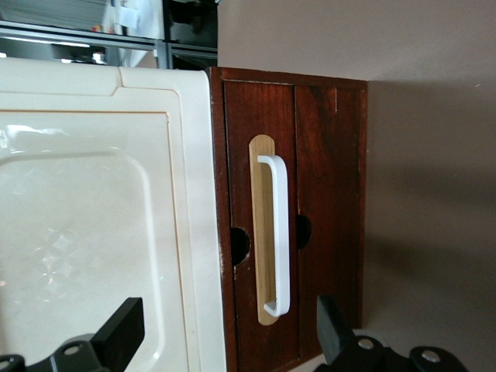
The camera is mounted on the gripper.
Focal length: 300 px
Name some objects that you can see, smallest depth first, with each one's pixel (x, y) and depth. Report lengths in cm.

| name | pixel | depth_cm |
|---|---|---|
| white plastic drawer cabinet | [107, 186] | 24.5 |
| white handle | [280, 306] | 30.8 |
| dark brown wooden cabinet | [317, 125] | 33.5 |

